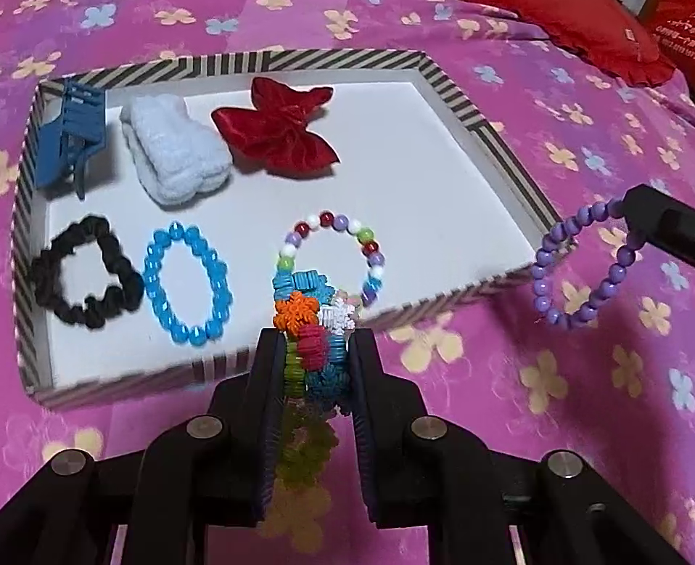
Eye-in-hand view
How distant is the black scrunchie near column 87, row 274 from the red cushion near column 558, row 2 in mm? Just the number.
771
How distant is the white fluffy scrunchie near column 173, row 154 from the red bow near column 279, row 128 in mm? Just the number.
81
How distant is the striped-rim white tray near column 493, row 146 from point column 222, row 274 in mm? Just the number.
225
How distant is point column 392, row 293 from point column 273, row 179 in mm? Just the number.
108
